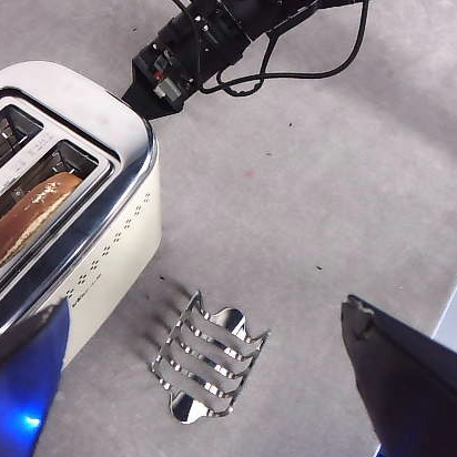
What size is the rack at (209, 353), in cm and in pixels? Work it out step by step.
Physical size: about 11.6 cm
Opposite edges: (173, 416), (236, 309)
Size in pixels = sqrt((236 - 173)^2 + (416 - 309)^2) = 124 px
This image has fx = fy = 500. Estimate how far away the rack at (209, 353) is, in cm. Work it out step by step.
Distance = focal length * physical size / size in pixels = 500 * 11.6 / 124 = 46.8 cm
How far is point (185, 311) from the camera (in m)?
0.500
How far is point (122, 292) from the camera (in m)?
0.477
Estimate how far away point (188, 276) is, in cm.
52.3
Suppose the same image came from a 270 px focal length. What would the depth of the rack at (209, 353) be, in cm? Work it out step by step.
Distance = focal length * physical size / size in pixels = 270 * 11.6 / 124 = 25.3 cm
